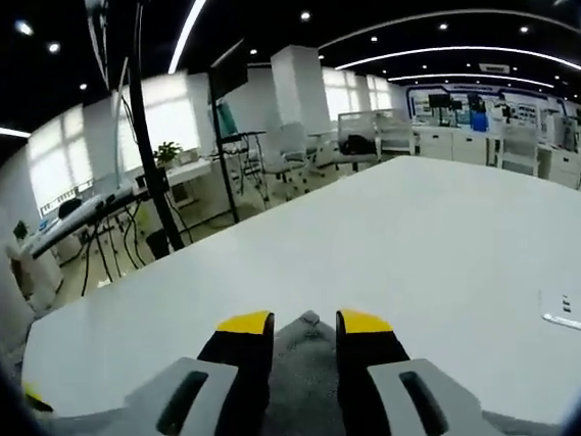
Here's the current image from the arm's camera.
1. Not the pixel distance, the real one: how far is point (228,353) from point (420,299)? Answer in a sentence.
The Euclidean distance from point (228,353) to point (420,299) measures 6.6 in.
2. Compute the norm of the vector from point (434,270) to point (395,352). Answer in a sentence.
The estimated distance from point (395,352) to point (434,270) is 6.4 in.
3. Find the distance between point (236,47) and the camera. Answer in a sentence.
The depth of point (236,47) is 44.4 in.
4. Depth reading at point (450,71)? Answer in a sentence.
The depth of point (450,71) is 145.1 in.
